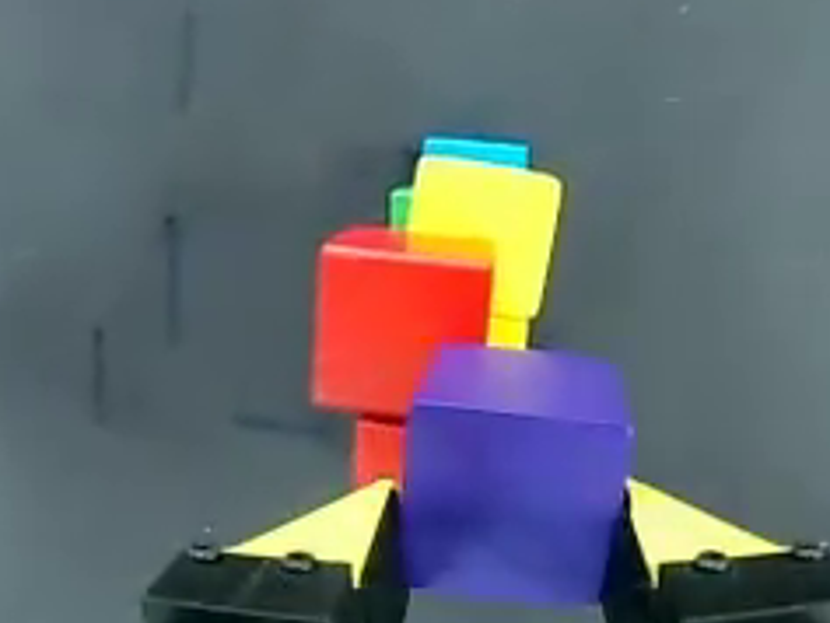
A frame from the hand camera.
**Question:** Guess how far the red cubes at (404, 320) is from the lens. (in meters) Round it. Just the number.
**Answer:** 0.12

**Question:** Measure the width of the red cubes at (404, 320) from the image. (in meters) Round it. Just the number.
**Answer:** 0.03

**Question:** Which of the yellow cubes at (495, 225) and the purple cube is the camera farther from?
**Answer:** yellow cubes

**Question:** What's the 3D distance the yellow cubes at (495, 225) to the red cubes at (404, 320) in meters? Round it. Just the number.
**Answer:** 0.04

